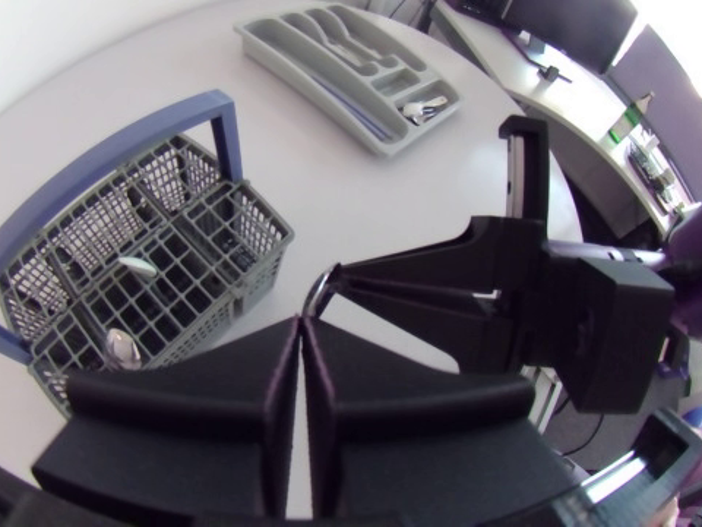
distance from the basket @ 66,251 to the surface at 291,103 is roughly 0.391 m
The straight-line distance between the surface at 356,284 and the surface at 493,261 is 0.062 m.
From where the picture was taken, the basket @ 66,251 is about 0.182 m away.
